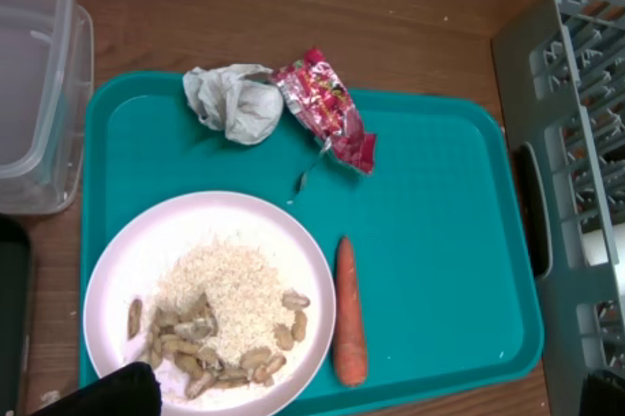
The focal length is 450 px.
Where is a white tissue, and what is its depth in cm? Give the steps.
Position in the image: (235, 104)
Edges: (190, 104), (283, 104)
Apparent span = 283 - 190 = 93 px
Actual span: about 7.7 cm
Depth = focal length * actual span / apparent span = 450 * 7.7 / 93 = 37.3 cm
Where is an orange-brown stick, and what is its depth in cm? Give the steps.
Position in the image: (350, 344)
Edges: (350, 242), (350, 386)
Apparent span = 386 - 242 = 144 px
Actual span: about 12.6 cm
Depth = focal length * actual span / apparent span = 450 * 12.6 / 144 = 39.4 cm
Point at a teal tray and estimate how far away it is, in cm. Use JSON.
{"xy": [426, 214], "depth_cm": 46.1}
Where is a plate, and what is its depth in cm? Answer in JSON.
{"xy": [204, 216], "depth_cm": 36.6}
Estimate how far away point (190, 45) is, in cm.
41.8
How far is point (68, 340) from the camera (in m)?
0.323
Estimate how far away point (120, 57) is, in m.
0.391
